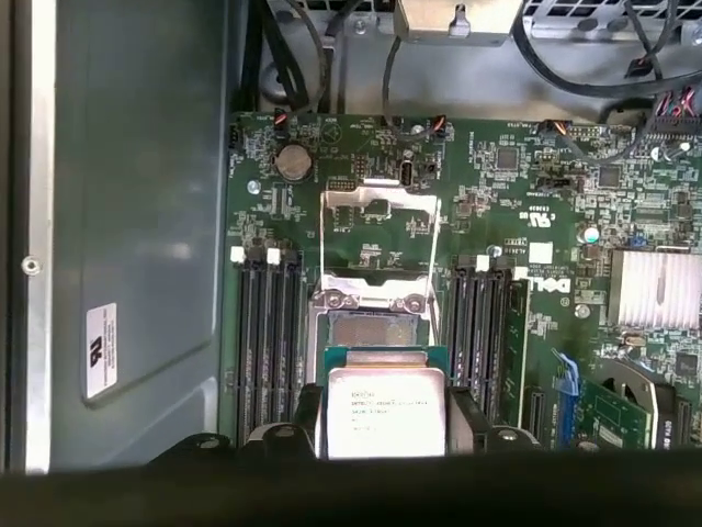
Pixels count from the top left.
- How far off is the finned heat sink near (656, 291) from point (663, 471)?
- ~18.8 centimeters
- How far is the cpu cover near (378, 233) from where the picture was taken?
- ~25.3 centimeters
- Is the finned heat sink near (656, 291) less than 20 centimeters out from the lens? Write 1 for yes and 0 for no.
- 0
- Point (633, 477) and point (289, 97): which of them is farther from the lens?
- Point (289, 97)
- Estimate, in the real 3D scene, the distance from the cpu cover near (378, 233) to point (54, 119).
- ~17.2 centimeters
- Tell me the distance between the camera and point (54, 119).
- ~10.8 centimeters
